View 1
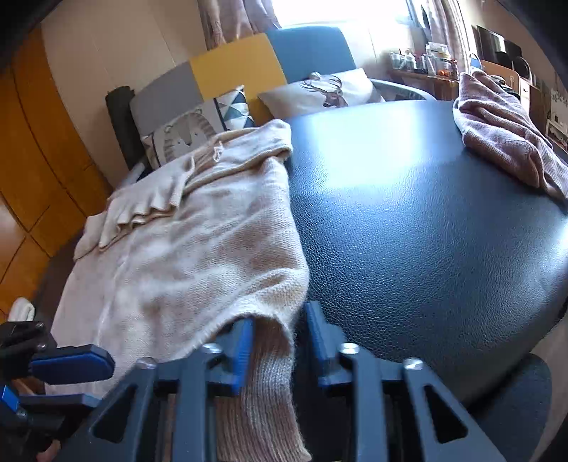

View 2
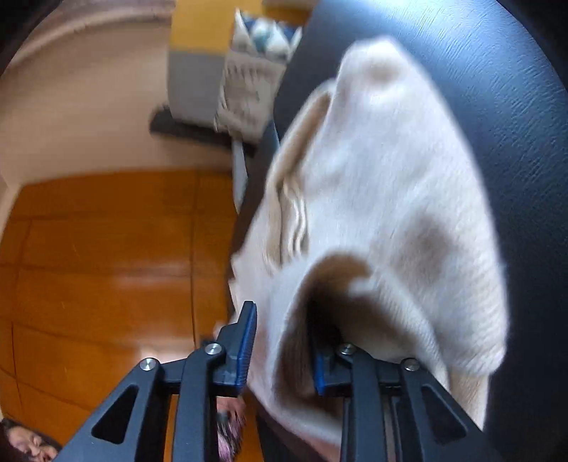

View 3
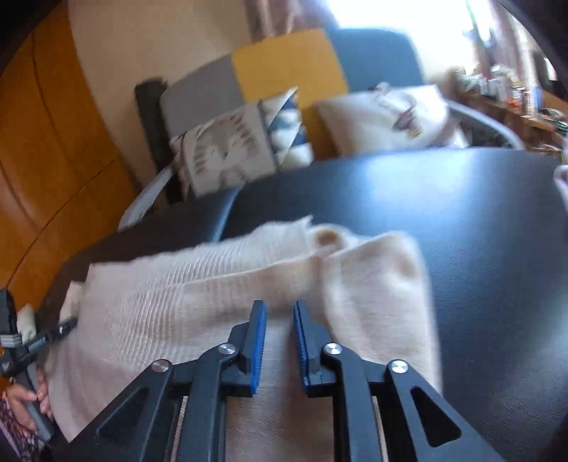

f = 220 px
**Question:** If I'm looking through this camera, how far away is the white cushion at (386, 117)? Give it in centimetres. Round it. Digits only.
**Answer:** 51

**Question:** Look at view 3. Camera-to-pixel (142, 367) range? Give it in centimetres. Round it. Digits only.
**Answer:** 12

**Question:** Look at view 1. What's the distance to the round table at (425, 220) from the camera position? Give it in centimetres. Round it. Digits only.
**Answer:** 17

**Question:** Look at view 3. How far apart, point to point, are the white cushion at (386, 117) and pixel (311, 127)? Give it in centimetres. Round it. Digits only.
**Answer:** 26

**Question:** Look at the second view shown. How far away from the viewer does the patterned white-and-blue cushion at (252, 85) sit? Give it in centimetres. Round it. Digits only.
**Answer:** 55

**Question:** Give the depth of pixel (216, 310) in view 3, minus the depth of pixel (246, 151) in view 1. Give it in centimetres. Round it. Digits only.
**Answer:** -17

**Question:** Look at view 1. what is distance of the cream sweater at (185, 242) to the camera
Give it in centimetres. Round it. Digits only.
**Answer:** 22

